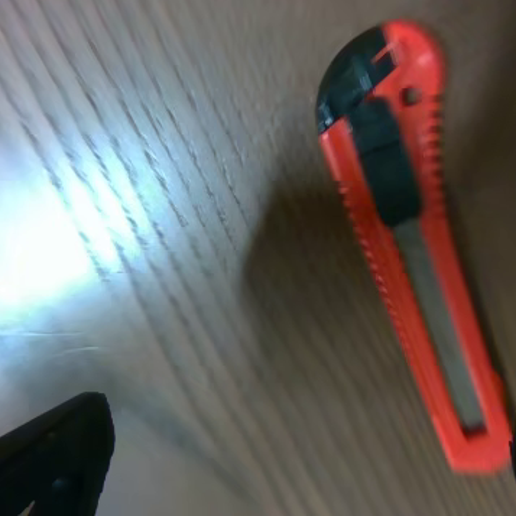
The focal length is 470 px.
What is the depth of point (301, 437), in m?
0.168
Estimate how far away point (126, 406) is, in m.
0.162
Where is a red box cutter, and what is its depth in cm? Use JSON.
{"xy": [379, 101], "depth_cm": 12.6}
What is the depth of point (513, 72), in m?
0.136
